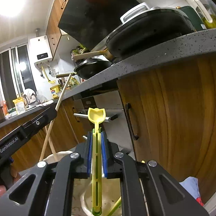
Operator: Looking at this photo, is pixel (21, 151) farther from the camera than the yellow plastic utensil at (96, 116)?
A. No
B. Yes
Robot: B.
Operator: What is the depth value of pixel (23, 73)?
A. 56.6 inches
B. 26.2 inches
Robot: A.
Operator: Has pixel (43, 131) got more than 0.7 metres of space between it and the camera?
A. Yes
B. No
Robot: A.
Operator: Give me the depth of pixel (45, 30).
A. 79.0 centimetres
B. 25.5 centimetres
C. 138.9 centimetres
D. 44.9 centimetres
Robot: C.
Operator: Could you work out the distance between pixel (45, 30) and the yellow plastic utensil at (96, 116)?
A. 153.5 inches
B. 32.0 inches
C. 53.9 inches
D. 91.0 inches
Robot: D.
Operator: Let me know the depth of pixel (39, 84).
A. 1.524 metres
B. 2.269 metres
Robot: A.
